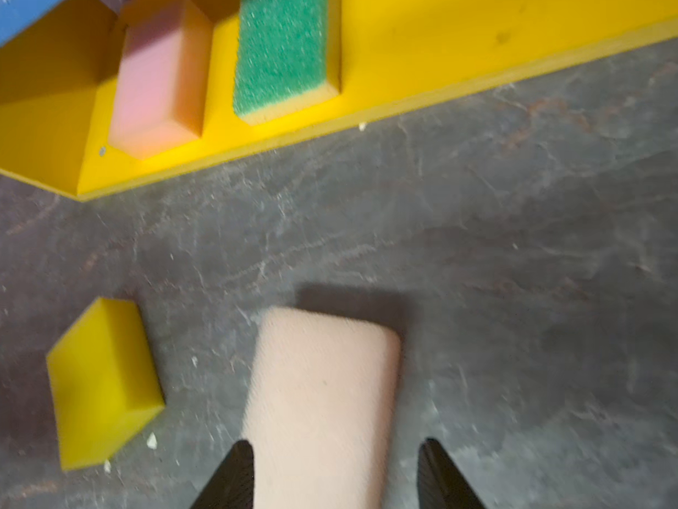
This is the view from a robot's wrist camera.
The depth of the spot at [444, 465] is 8.3 centimeters.
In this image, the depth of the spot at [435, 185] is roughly 19.9 centimeters.
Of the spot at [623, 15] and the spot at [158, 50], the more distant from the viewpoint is the spot at [158, 50].
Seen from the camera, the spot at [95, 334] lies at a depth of 25.3 centimeters.
